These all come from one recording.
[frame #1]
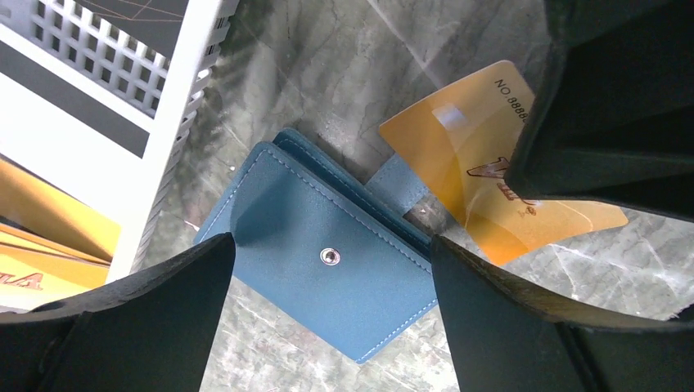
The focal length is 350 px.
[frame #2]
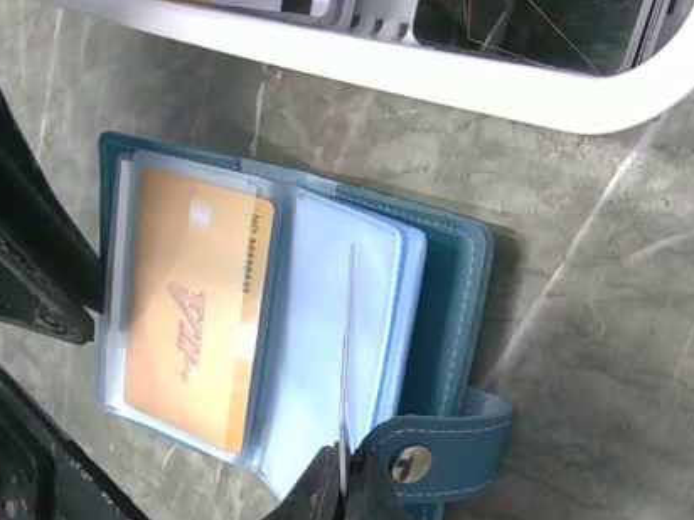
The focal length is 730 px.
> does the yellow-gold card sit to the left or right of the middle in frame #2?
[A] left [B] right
A
